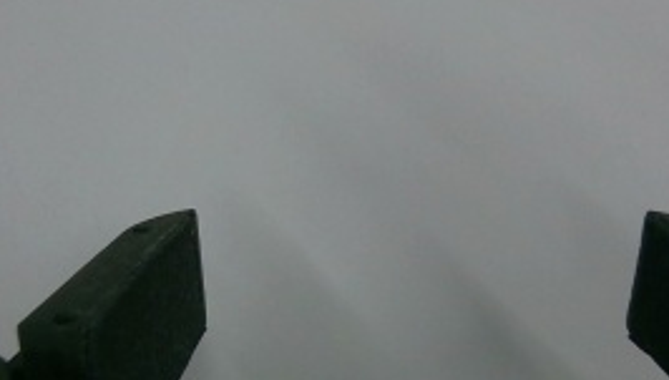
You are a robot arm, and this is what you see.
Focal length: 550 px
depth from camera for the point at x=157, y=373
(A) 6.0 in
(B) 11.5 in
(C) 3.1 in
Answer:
C
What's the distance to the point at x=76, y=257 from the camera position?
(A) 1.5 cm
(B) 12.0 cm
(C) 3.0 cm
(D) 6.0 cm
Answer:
B
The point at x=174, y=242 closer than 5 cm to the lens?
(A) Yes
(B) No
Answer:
B
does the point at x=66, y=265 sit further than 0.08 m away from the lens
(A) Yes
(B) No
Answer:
A
